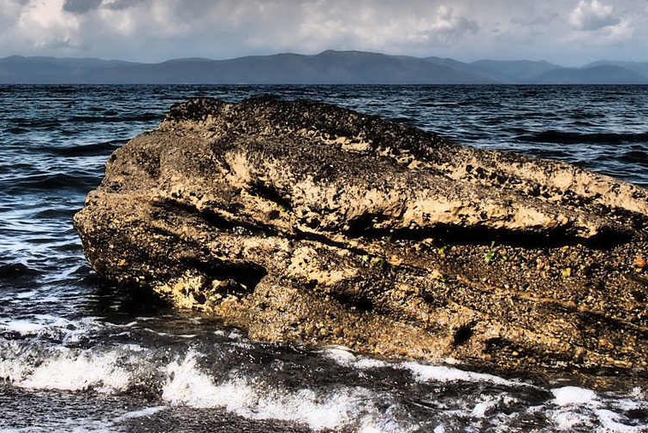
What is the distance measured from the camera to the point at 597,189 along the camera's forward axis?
6.71 meters

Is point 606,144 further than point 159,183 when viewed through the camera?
Yes

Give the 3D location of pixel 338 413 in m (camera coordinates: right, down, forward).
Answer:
(0.08, 1.13, 4.79)

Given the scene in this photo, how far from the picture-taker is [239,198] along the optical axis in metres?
6.76

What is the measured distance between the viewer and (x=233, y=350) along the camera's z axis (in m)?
5.74

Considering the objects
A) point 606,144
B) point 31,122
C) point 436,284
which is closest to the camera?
point 436,284

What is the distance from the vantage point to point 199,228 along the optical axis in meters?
6.91

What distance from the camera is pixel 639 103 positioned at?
203 ft

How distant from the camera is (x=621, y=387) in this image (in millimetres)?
5399

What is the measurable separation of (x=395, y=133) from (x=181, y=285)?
7.24ft

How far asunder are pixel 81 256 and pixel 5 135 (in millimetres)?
17864

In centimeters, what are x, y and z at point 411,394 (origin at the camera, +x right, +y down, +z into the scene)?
(51, 107, 506)

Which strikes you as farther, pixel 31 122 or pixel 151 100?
pixel 151 100

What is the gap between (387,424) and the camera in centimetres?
461

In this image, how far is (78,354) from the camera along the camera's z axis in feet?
18.4

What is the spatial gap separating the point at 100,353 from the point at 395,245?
2338 millimetres

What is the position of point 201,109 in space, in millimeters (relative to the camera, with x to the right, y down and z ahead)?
(-1167, -1015, 7882)

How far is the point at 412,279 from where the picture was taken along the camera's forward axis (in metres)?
6.21

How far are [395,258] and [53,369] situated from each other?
2.61 meters

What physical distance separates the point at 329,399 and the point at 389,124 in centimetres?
282

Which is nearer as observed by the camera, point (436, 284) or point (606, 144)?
point (436, 284)

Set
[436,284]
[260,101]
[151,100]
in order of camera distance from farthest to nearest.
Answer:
[151,100] > [260,101] > [436,284]

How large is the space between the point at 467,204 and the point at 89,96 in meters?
73.0
